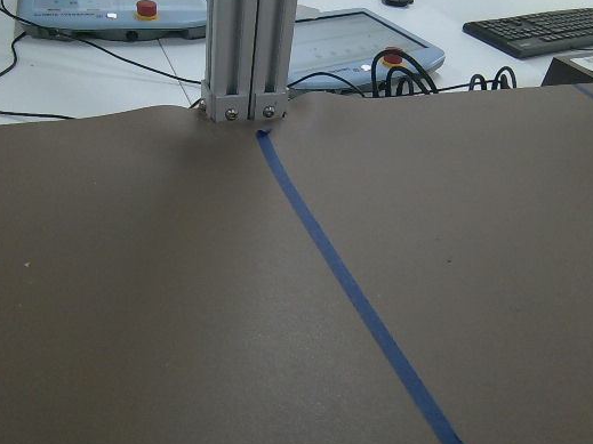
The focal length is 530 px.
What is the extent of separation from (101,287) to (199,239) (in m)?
0.07

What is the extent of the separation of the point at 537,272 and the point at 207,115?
0.27 meters

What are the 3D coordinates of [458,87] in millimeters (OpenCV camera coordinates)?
(233, -194, 763)

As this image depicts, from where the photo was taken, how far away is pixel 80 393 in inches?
9.49

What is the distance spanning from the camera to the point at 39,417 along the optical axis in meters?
0.23

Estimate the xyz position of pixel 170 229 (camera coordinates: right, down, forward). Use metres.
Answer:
(-0.079, 0.005, 0.332)

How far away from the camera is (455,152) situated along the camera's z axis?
45.2 cm

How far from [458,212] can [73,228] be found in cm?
26.1

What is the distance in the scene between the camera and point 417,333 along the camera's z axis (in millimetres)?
293

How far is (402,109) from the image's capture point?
50.0cm

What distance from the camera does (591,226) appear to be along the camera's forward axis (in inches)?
15.51

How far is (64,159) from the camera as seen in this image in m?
0.37

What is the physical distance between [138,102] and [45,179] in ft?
1.01

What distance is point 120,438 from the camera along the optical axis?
22.7 cm

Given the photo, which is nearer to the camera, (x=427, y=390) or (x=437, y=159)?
(x=427, y=390)

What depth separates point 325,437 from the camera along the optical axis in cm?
23.9

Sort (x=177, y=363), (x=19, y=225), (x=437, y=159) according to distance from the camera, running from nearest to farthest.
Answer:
(x=177, y=363) → (x=19, y=225) → (x=437, y=159)

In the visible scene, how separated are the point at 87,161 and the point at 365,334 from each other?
22.9 centimetres

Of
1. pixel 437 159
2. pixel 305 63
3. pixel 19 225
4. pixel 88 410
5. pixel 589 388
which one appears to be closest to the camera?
pixel 88 410

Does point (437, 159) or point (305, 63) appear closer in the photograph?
point (437, 159)

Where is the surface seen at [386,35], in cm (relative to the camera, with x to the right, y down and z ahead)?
(14.2, -29.4, 83.6)

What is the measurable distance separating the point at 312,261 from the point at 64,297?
14.1 centimetres

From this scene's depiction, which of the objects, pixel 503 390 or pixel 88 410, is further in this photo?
pixel 503 390
